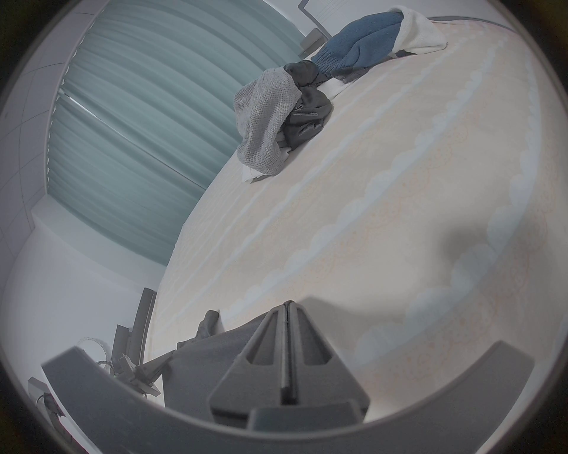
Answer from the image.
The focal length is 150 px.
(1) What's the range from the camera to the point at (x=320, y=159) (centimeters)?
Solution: Along the camera's viewing axis, the point at (x=320, y=159) is 16.6 centimeters out.
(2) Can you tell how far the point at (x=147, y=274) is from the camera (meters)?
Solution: The range from the camera to the point at (x=147, y=274) is 1.784 meters.
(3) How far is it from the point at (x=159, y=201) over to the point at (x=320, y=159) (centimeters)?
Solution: A straight line from the point at (x=159, y=201) to the point at (x=320, y=159) would be 191.1 centimeters long.
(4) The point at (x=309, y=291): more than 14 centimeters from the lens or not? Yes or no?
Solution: no
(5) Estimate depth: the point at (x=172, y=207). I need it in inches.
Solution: The point at (x=172, y=207) is at a depth of 58.8 inches.
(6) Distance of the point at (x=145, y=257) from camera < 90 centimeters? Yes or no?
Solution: no
